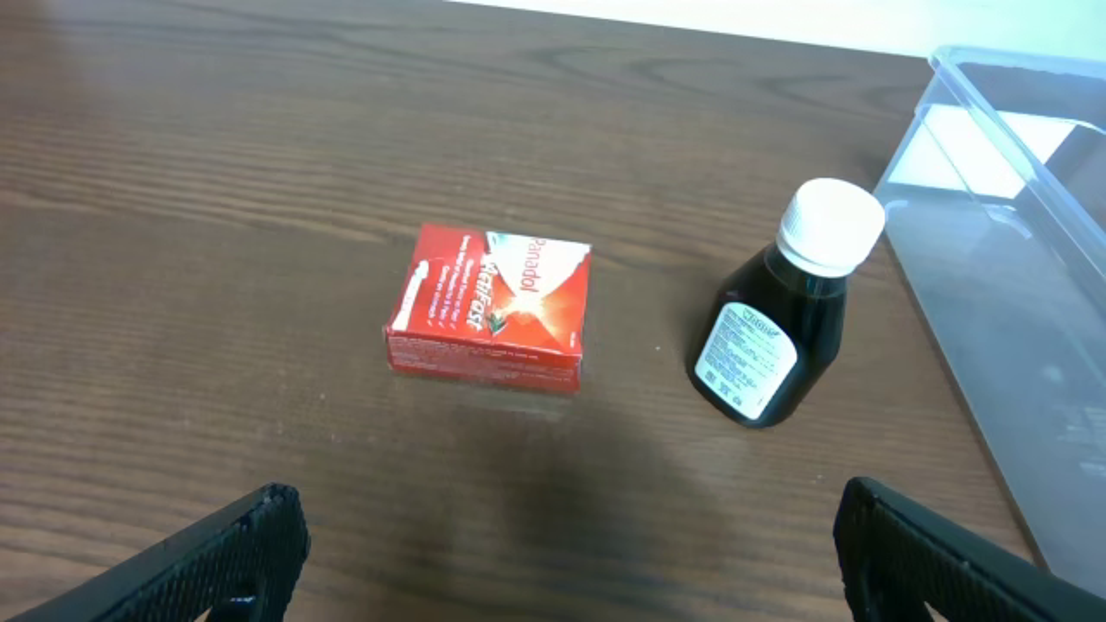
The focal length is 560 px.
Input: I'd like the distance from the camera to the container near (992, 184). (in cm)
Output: about 27.9 cm
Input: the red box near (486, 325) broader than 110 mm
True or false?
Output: false
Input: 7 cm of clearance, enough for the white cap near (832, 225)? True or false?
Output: true
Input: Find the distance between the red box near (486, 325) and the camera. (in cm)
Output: about 24.3 cm
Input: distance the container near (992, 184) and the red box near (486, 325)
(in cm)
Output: about 26.2 cm
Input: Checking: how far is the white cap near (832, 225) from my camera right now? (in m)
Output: about 0.182 m
